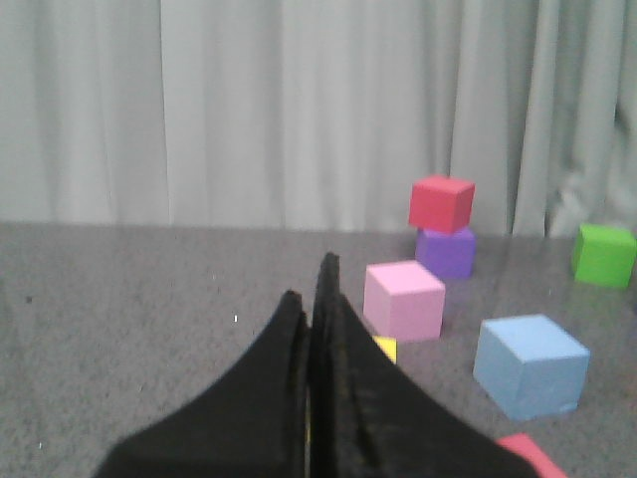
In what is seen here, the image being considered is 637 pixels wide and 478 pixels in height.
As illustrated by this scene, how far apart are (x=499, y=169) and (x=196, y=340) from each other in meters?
0.52

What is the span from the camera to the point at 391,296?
1.534ft

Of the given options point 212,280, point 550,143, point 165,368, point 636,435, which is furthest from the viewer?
point 550,143

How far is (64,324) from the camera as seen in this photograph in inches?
20.05

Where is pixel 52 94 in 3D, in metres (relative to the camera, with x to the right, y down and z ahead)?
(-0.391, -0.180, 0.721)

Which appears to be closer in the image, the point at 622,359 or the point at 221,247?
the point at 622,359

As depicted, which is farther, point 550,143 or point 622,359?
point 550,143

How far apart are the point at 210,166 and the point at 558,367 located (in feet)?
1.80

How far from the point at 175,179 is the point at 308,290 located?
306mm

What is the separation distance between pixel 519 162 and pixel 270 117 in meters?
0.39

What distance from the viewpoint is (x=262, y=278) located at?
618 millimetres

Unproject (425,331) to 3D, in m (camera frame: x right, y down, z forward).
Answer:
(0.108, 0.116, 0.496)

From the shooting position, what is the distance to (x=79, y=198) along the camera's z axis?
77.1cm

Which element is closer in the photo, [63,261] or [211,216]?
[63,261]

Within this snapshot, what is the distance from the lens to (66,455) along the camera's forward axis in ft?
1.16

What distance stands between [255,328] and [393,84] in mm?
409

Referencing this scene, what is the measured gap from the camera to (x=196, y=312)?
21.19 inches

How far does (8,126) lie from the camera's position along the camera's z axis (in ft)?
2.42

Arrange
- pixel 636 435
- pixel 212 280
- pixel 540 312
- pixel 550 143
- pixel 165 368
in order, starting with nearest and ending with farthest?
pixel 636 435 < pixel 165 368 < pixel 540 312 < pixel 212 280 < pixel 550 143

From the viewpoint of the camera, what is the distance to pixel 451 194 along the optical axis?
0.60 metres

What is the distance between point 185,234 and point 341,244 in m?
0.24

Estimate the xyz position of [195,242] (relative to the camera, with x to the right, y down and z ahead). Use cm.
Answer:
(-18.2, 3.8, 72.0)

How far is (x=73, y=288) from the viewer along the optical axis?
1.910 ft
